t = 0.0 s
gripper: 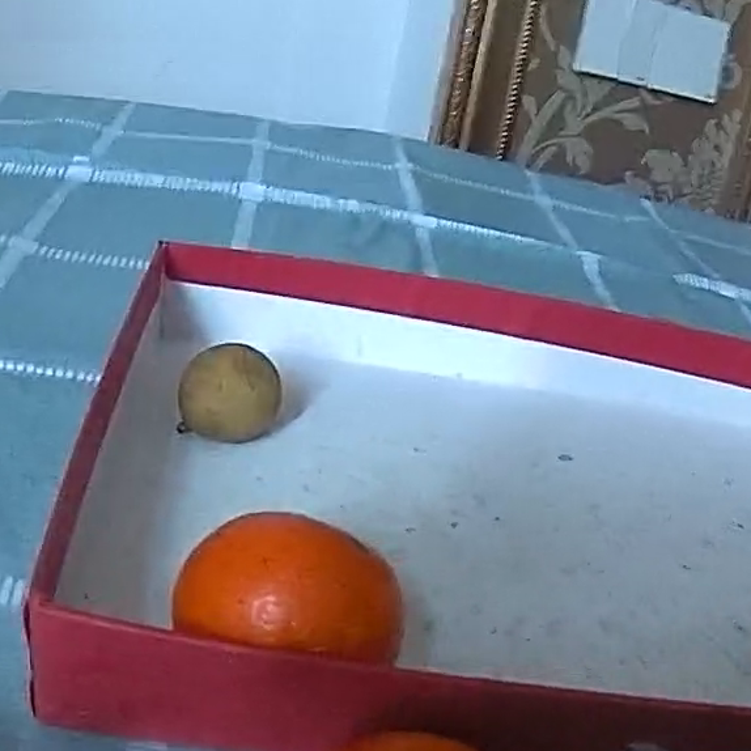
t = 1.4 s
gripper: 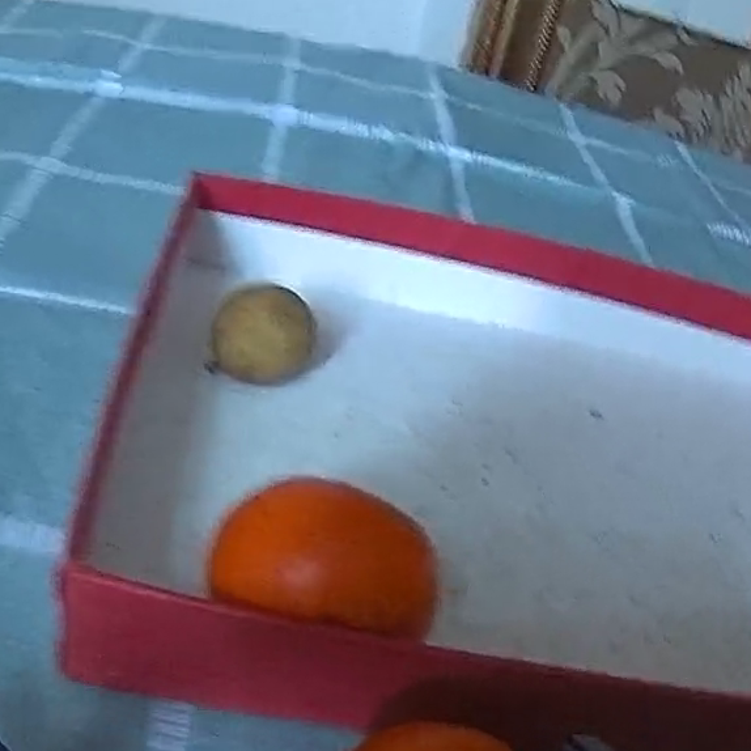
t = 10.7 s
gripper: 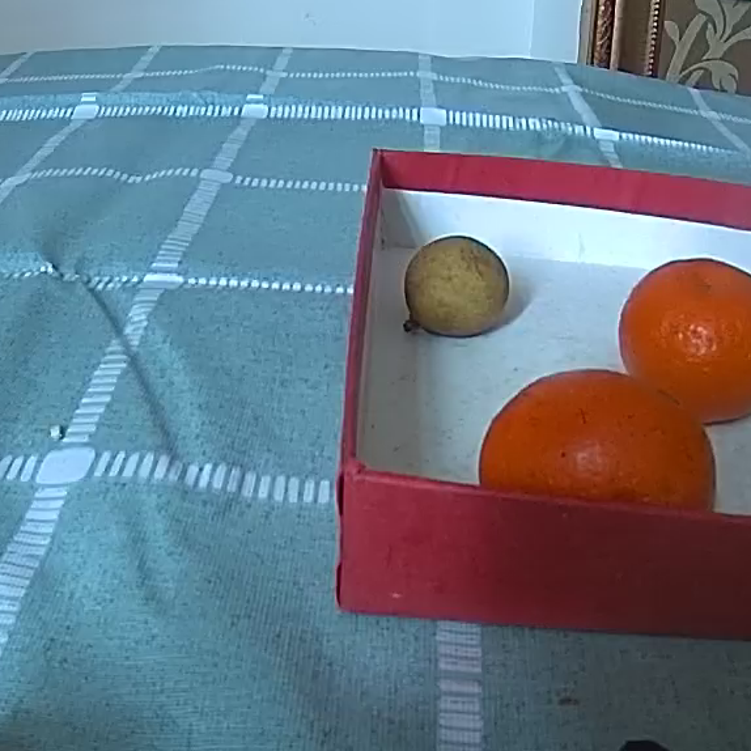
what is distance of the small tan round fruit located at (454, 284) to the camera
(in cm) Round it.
26 centimeters
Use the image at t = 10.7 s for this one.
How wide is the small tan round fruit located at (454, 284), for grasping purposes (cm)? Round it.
3 centimeters
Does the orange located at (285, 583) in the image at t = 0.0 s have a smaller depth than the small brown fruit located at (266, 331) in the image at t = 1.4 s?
Yes
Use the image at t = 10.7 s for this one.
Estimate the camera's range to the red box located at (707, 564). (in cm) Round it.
17 centimeters
